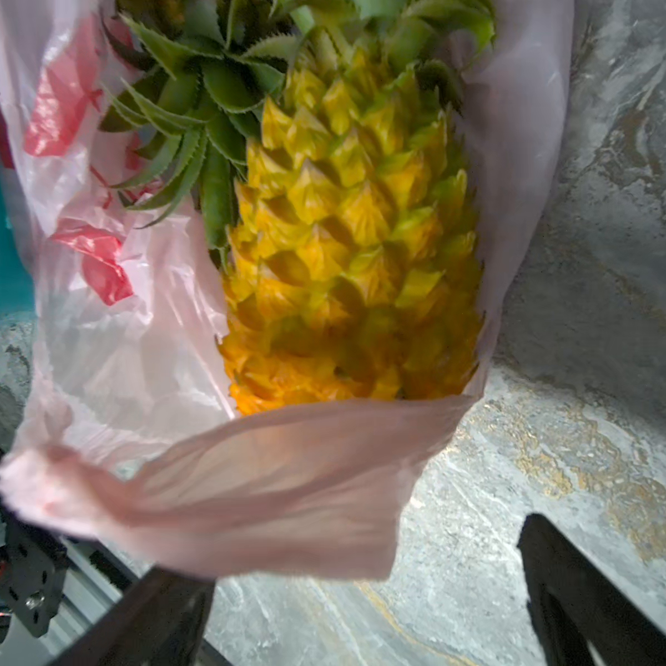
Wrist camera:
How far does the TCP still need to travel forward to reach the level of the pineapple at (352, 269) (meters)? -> ~0.036 meters
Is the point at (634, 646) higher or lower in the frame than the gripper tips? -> lower
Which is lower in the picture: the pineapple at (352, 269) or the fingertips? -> the fingertips
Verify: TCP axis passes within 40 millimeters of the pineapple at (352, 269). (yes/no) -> no
